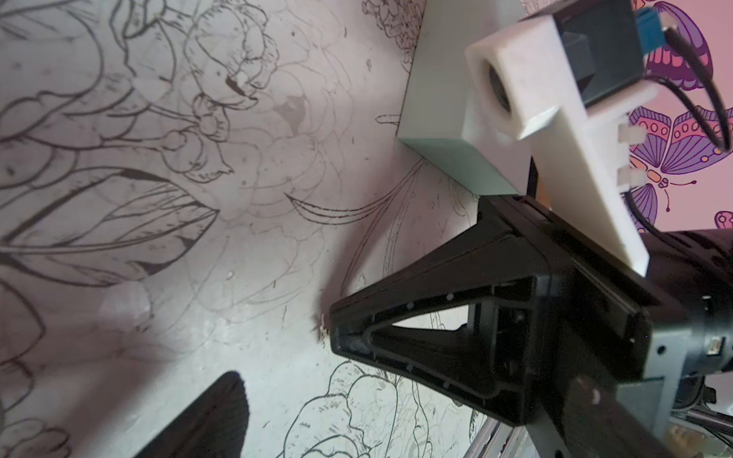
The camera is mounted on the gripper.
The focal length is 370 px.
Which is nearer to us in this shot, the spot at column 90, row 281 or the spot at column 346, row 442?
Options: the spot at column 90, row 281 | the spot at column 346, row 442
the spot at column 90, row 281
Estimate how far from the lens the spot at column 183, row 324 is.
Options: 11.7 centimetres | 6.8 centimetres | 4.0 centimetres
11.7 centimetres
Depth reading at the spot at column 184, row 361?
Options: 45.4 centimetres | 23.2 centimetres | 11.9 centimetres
11.9 centimetres
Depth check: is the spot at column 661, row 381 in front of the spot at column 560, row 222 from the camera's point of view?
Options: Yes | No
Yes
